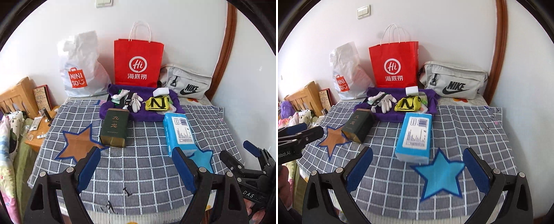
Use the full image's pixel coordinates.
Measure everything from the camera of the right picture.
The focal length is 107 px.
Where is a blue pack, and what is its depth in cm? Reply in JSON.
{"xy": [415, 136], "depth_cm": 29.3}
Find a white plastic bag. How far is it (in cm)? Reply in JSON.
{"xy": [347, 72], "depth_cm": 39.8}
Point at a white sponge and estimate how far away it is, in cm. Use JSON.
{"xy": [411, 89], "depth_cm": 41.3}
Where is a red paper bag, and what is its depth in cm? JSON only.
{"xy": [394, 65], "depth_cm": 46.0}
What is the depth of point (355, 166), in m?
0.070
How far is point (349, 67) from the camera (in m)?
0.391
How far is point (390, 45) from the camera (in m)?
0.391
